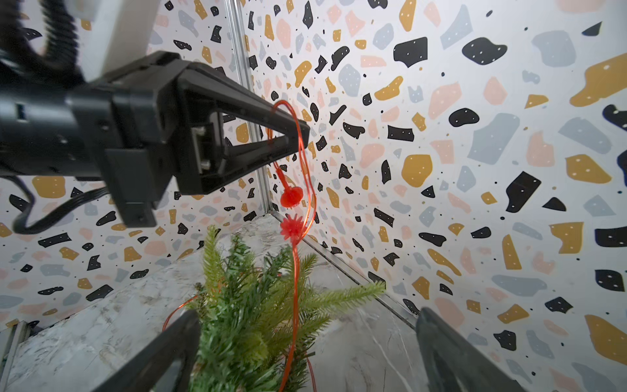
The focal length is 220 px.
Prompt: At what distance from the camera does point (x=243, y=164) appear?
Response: 14.6 cm

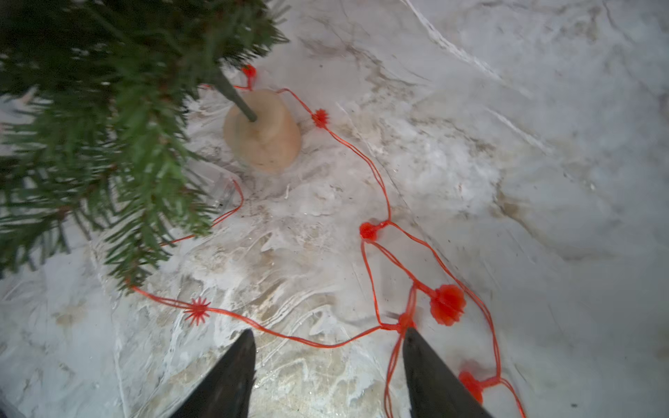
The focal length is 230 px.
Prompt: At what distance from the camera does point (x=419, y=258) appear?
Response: 21.3 cm

